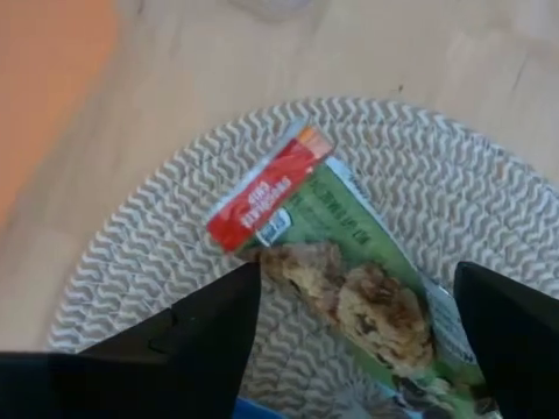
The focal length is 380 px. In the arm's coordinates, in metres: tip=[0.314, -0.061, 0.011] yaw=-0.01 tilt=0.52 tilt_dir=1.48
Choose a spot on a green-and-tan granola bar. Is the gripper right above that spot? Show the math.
Green-and-tan granola bar: pixel (373, 305)
Spot straight below the gripper: (345, 279)
Error right in the image ≈ 0.008 m
Error up in the image ≈ -0.008 m
Image right, in the arm's axes = (cos(yaw), sin(yaw)) = (cos(-0.01), sin(-0.01)) = (1.000, -0.010)
Image up, in the arm's axes = (-sin(yaw), cos(yaw)) = (0.010, 1.000)
Move = error right × image right + error up × image up = 0.008 × (1.000, -0.010) + (-0.008) × (0.010, 1.000) = (0.008, -0.008) m
Goal = tip + move = (0.314, -0.061) + (0.008, -0.008) = (0.322, -0.069) m
Length of the move = √(0.008² + (-0.008)²) = 0.011 m
Lined up (within 0.02 m)? 0.011 < 0.02, so yes
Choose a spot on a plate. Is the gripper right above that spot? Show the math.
Plate: pixel (483, 199)
Spot straight below the gripper: (345, 279)
Error right in the image ≈ 0.052 m
Error up in the image ≈ 0.028 m
Image right, in the arm's axes = (cos(yaw), sin(yaw)) = (cos(-0.01), sin(-0.01)) = (1.000, -0.010)
Image up, in the arm's axes = (-sin(yaw), cos(yaw)) = (0.010, 1.000)
Move = error right × image right + error up × image up = 0.052 × (1.000, -0.010) + 0.028 × (0.010, 1.000) = (0.052, 0.027) m
Goal = tip + move = (0.314, -0.061) + (0.052, 0.027) = (0.366, -0.034) m
Length of the move = √(0.052² + 0.027²) = 0.059 m
Lined up (within 0.02 m)? 0.059 ≥ 0.02, so no
